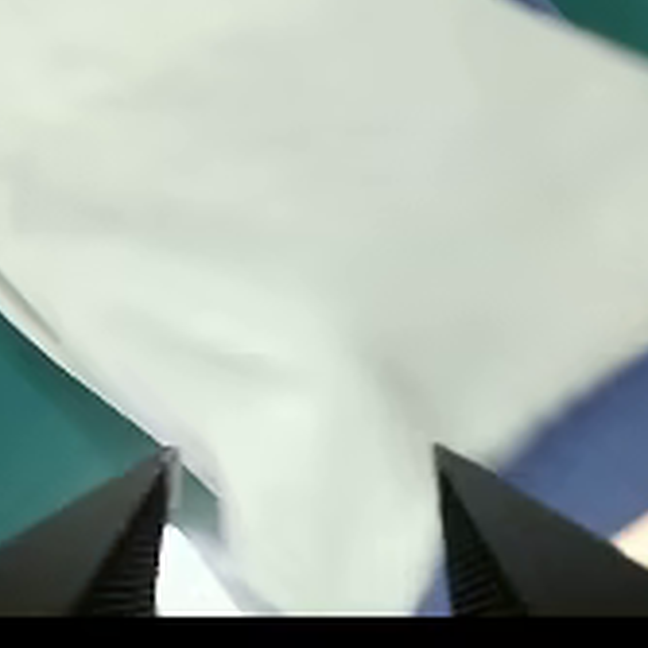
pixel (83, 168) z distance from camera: 0.409 m
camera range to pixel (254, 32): 0.427 m
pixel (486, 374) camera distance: 0.399 m
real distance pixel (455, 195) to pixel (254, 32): 0.125 m
